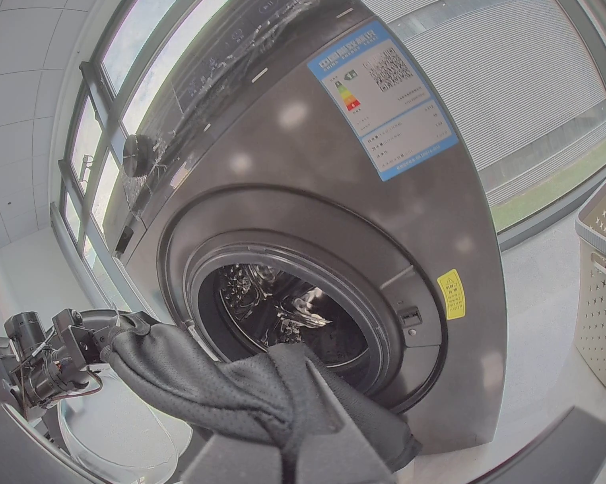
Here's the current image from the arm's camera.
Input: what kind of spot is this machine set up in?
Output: indoors, next to large windows
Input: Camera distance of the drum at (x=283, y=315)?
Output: 0.655 m.
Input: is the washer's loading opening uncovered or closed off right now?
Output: It's uncovered, with the inside of the machine visible.
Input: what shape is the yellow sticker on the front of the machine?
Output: roughly rectangular, taller than wide
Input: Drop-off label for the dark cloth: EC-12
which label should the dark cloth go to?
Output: EC-12
